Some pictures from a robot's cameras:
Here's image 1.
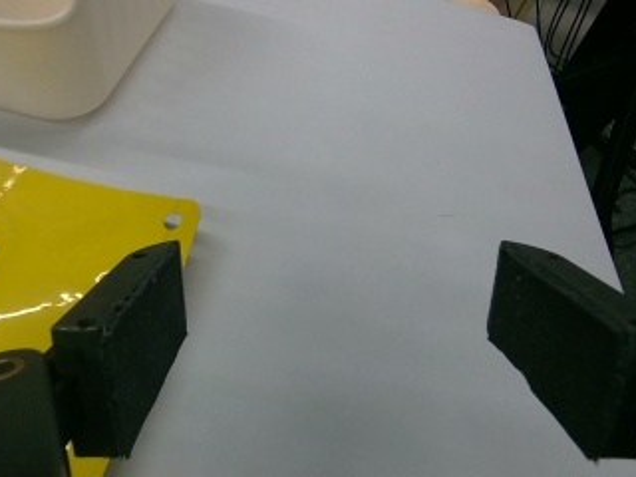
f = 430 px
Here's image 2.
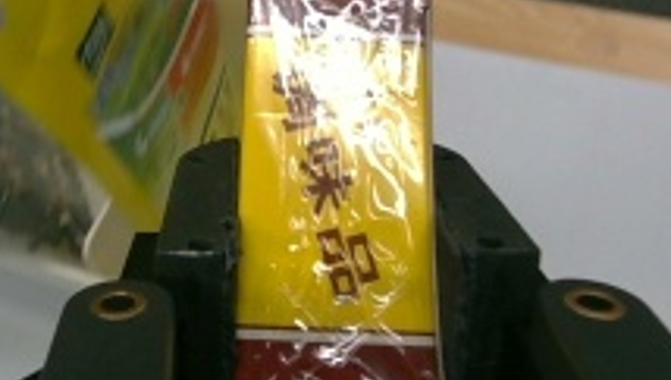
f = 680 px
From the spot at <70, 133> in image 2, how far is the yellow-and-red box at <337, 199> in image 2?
That's roughly 0.109 metres.
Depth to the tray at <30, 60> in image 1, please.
About 0.146 metres.
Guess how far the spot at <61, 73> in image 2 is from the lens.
0.161 metres from the camera.
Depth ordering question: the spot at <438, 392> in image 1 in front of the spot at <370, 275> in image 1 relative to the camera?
yep
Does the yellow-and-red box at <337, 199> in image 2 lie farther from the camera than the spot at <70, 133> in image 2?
nope
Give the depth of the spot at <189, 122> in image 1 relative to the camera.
Estimated at 0.196 metres.
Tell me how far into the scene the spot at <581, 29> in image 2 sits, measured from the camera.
Estimated at 0.441 metres.
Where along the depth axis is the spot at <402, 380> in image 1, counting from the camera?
That's 0.146 metres.
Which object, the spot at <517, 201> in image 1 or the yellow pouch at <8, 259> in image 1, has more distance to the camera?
That's the spot at <517, 201> in image 1.
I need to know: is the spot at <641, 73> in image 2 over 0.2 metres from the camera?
yep
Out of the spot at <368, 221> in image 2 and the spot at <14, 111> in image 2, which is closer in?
I'd say the spot at <368, 221> in image 2.
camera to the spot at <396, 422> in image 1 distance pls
Maybe 0.138 metres.
